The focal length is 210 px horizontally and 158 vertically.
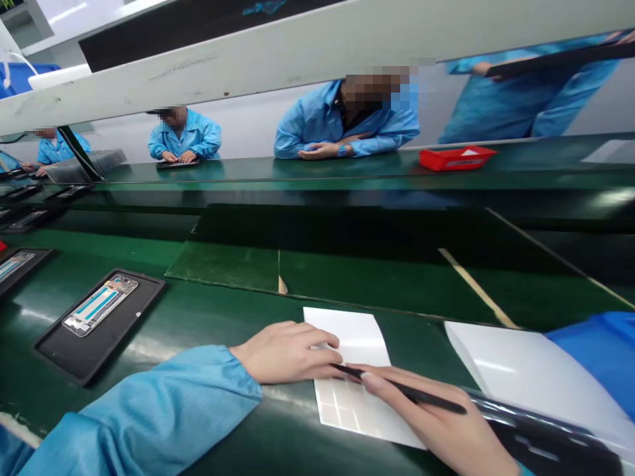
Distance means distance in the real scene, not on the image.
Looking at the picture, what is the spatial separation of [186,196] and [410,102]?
3.909 feet

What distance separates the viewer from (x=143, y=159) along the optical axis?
3.838ft

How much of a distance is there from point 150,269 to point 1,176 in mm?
2124

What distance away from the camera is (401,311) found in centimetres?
47.8

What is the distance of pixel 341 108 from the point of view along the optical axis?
1021 millimetres

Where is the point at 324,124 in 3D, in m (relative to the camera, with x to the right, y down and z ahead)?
(0.031, -0.640, 1.042)

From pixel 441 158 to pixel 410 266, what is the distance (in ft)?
2.13

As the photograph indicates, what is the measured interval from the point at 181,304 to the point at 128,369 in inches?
6.17

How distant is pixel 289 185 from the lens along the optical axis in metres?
1.28

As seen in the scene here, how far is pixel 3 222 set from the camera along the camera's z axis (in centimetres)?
37.2

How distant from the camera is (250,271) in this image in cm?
46.4

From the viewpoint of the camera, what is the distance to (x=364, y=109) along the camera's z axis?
42.81 inches

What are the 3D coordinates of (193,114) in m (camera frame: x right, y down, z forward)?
(-0.602, -0.939, 1.021)

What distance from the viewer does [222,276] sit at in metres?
0.43

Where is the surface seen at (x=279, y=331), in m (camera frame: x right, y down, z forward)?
(-0.046, 0.175, 0.325)

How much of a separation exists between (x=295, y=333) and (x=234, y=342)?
0.373 ft

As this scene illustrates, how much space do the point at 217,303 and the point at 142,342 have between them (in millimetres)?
165

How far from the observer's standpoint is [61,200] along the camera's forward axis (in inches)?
23.06
